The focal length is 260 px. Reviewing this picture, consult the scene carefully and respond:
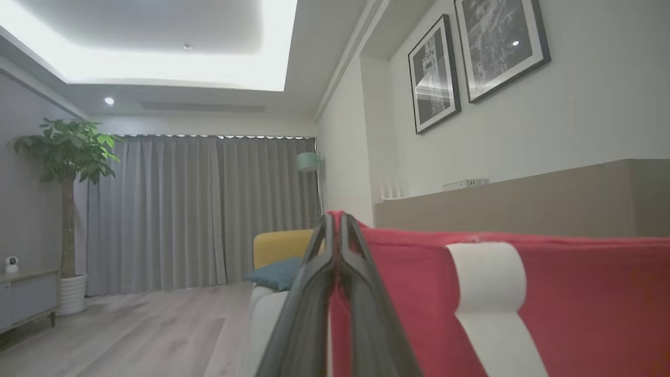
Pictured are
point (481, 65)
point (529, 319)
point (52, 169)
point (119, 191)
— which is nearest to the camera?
point (529, 319)

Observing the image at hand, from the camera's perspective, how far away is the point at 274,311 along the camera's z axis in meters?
1.229

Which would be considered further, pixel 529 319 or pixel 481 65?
pixel 481 65

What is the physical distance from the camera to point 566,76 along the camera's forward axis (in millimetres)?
918

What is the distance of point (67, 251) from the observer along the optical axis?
2.452 meters

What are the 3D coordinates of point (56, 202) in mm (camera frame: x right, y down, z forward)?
(-2856, 36, 2486)

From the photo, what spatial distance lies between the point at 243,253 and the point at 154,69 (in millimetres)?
2435

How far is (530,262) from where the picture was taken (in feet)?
0.316

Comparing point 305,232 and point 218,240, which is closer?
point 305,232

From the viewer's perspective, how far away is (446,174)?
1.608 meters

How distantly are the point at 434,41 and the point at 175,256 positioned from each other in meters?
3.693

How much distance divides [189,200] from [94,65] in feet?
5.775

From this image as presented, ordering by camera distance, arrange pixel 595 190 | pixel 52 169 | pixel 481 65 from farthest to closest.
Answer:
pixel 52 169 > pixel 481 65 > pixel 595 190

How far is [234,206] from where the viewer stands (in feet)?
11.818

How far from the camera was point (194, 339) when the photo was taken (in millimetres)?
1759

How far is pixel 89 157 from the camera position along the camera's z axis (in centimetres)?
254.0

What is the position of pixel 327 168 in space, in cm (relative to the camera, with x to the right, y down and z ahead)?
(-9.7, -41.0, 336.0)

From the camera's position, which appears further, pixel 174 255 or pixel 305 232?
pixel 174 255

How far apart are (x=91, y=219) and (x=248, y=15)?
10.350 feet

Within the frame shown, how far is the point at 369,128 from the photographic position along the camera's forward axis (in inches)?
82.96

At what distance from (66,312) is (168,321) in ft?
3.850

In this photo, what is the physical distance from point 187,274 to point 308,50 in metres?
3.097

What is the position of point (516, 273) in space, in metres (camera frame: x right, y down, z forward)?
(0.069, 0.028, 0.094)
